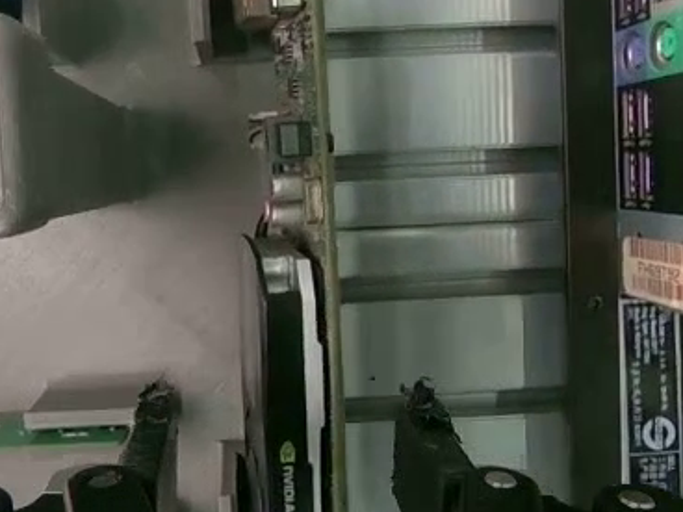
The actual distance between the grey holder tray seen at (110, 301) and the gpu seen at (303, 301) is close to 9.6 cm.
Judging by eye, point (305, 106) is 16.0 cm from the camera.
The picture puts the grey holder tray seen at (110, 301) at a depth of 22.8 cm.
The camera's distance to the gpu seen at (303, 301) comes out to 15.7 cm.
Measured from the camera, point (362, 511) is 25.1 cm away.
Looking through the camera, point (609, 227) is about 23.1 cm away.
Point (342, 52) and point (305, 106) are 8.0 cm apart.
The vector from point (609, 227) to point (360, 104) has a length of 8.4 cm.
